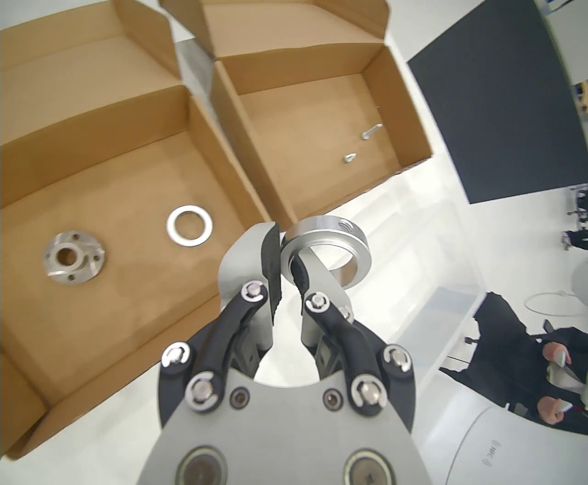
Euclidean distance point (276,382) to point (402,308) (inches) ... 10.8
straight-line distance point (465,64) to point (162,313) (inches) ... 50.2
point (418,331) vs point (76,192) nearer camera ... point (76,192)
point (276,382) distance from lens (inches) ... 12.1
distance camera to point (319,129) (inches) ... 14.4
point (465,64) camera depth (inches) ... 30.7
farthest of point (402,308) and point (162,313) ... point (402,308)
